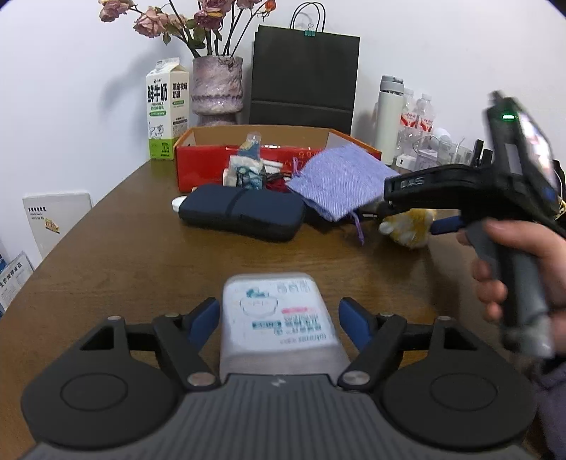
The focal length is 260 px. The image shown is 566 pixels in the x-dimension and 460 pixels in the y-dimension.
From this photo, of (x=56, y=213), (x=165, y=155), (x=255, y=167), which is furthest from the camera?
(x=56, y=213)

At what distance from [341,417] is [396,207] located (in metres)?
0.219

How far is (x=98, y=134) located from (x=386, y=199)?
2.852ft

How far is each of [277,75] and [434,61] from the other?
0.539m

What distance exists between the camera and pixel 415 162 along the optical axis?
0.604 meters

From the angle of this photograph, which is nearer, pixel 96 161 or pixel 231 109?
pixel 231 109

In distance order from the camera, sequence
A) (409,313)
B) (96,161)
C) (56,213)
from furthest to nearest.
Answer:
1. (56,213)
2. (96,161)
3. (409,313)

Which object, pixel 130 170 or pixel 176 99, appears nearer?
pixel 176 99

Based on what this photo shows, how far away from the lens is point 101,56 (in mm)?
532

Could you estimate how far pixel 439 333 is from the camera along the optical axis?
77mm

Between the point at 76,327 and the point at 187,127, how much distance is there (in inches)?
20.50

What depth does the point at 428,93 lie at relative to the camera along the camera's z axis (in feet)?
2.189

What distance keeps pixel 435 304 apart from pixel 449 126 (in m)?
0.812

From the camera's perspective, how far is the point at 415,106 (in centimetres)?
67.8

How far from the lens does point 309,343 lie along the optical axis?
11.1cm

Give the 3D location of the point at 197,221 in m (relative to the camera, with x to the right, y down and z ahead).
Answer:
(-0.093, -0.017, 0.288)

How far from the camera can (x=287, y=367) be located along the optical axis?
10.0cm

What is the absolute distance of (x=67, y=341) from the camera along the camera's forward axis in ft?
0.466

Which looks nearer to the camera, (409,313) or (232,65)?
(409,313)

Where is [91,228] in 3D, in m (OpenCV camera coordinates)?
(-0.245, -0.010, 0.280)

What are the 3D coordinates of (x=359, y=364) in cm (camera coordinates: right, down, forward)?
(2.2, 3.6, 6.6)

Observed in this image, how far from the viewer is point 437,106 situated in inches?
27.14

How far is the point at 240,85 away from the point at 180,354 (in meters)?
0.660
